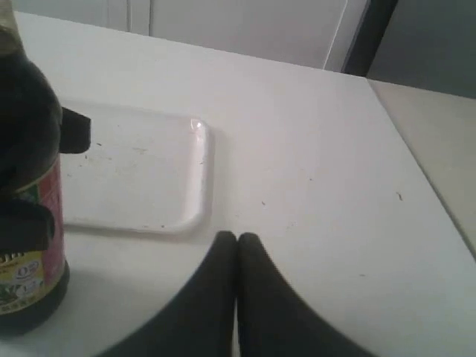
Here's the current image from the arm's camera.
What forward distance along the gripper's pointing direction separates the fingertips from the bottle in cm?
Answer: 6.6 cm from the fingertips.
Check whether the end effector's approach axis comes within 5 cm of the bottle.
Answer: Nope.
